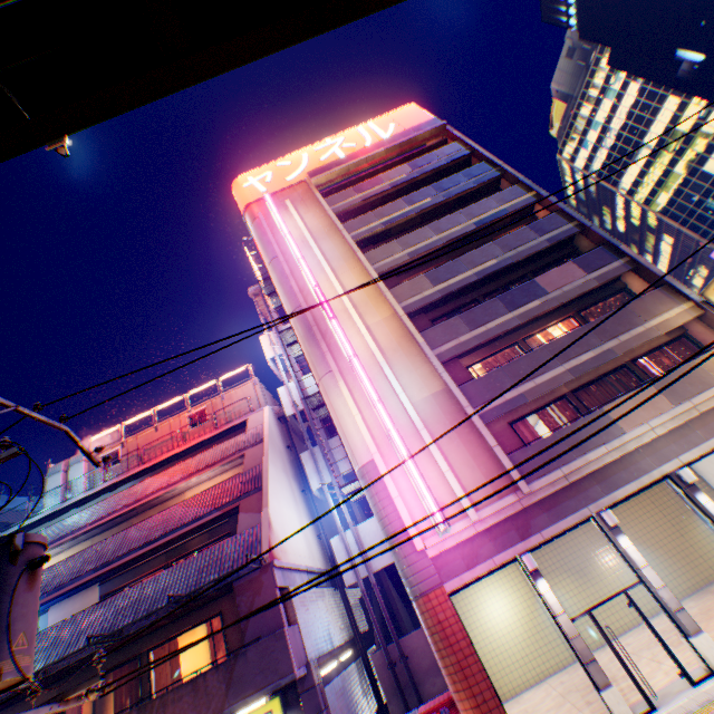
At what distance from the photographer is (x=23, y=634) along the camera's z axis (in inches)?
167

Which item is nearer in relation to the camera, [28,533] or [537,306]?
[28,533]

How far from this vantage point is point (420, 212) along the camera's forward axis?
2081cm

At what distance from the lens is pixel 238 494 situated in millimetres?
15297

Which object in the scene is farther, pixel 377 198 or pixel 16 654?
pixel 377 198

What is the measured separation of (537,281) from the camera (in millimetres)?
16438

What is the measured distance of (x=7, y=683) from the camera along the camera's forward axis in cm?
419

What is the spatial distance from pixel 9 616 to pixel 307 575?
1206cm

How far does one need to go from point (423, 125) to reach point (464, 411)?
21.5 m

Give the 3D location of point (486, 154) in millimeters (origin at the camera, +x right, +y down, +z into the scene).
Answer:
(8078, -12584, 22188)

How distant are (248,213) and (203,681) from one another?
24.1m

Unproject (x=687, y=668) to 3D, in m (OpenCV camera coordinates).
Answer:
(9.38, 8.84, 10.12)

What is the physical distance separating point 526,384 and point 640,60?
5838cm

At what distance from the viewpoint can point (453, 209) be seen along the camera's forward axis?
2230 centimetres

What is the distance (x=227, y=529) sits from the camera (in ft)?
50.7

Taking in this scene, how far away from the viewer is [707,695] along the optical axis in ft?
28.2

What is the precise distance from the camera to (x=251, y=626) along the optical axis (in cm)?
1083

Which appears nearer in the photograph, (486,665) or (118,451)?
(486,665)

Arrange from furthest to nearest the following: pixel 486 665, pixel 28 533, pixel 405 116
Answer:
pixel 405 116
pixel 486 665
pixel 28 533

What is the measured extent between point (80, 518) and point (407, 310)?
65.9 feet

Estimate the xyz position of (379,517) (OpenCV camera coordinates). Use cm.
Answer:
(82, 573, 1277)

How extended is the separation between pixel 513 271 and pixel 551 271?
2.35 m

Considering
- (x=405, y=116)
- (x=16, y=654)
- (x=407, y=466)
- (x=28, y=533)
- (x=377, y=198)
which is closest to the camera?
(x=16, y=654)
